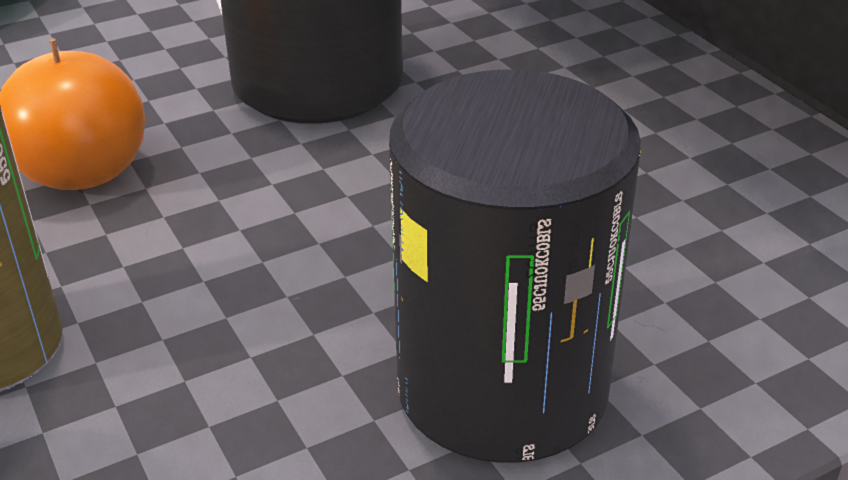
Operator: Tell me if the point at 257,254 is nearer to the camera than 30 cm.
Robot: no
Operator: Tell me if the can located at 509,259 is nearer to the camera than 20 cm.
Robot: no
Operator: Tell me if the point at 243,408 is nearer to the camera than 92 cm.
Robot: yes
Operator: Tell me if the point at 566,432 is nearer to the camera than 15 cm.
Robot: no
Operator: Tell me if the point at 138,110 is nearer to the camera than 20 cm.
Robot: no
